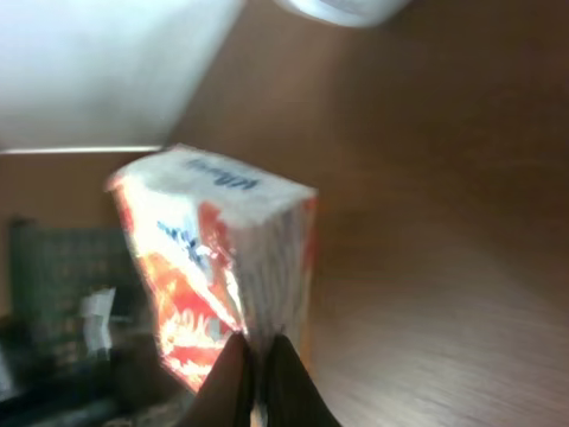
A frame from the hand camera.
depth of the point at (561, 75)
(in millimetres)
148
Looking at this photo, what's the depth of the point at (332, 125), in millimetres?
276
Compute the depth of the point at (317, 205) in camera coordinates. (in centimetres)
30.7
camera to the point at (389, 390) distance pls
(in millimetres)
244
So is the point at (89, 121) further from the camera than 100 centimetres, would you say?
no
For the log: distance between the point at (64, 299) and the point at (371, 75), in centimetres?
48.4
